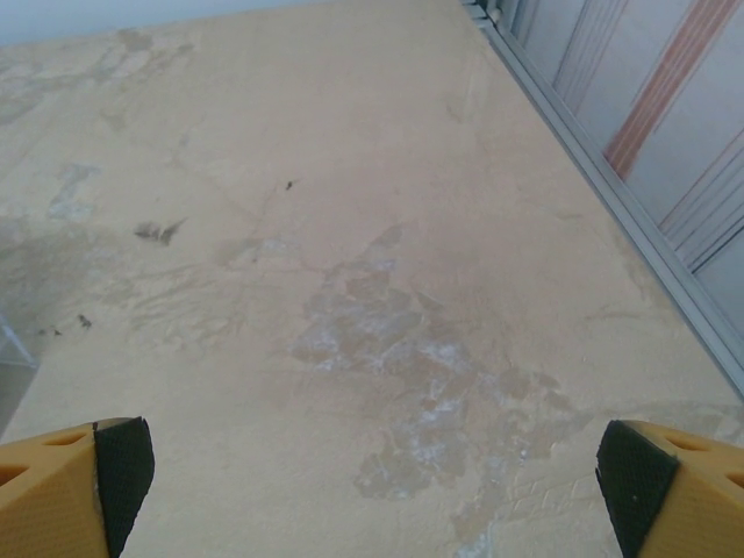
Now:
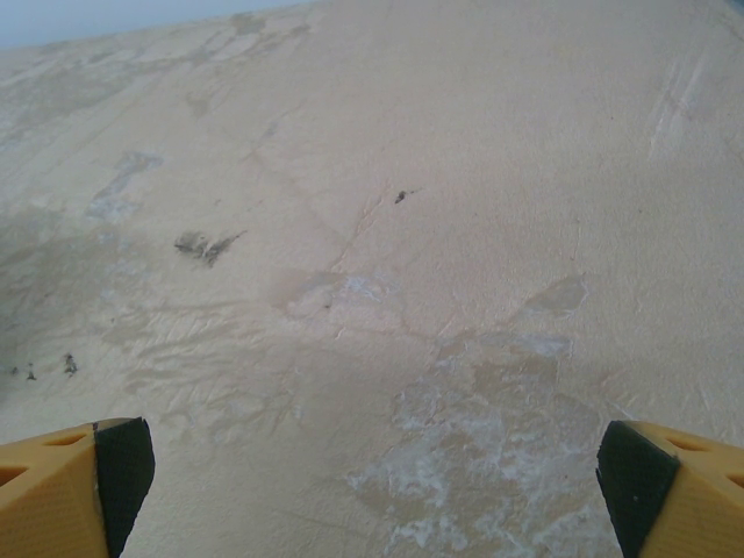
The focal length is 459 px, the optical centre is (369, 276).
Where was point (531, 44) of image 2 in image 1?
[364, 65]
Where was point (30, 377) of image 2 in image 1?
[57, 333]
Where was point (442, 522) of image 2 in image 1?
[338, 358]
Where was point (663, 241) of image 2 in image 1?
[442, 200]
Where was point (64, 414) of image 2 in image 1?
[94, 350]
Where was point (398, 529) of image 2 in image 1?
[316, 365]
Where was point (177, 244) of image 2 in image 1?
[136, 232]
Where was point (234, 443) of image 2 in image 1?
[215, 344]
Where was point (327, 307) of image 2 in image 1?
[254, 260]
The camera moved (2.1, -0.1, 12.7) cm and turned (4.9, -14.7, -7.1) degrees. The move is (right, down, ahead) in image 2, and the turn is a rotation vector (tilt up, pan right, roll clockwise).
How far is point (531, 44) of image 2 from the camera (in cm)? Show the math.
Match in image 1: (364, 65)
Lens distortion: small
Without the rotation = (364, 65) rotated by (-4.9, 14.7, 7.1) degrees = (506, 112)
Parallax in y = 112 - 44 = 68 px
Pixels from centre = 112 - 276 = -164 px
Depth = (focal length * move down - pixels from centre * move ahead) / parallax = (459 * (-0.1) - (-164) * 12.7) / 68 = (-45.9 - (-2082.8)) / 68 = 2036.9 / 68 = 30.0 cm
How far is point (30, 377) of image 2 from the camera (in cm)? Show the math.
Match in image 1: (57, 333)
Lens distortion: small
Without the rotation = (57, 333) rotated by (-4.9, 14.7, 7.1) degrees = (198, 336)
Parallax in x = 198 - 30 = 168 px
Pixels from centre = 198 - 369 = -171 px
Depth = (focal length * move right - pixels from centre * move ahead) / parallax = (459 * 2.1 - (-171) * 12.7) / 168 = (963.9 - (-2171.7)) / 168 = 3135.6 / 168 = 18.7 cm
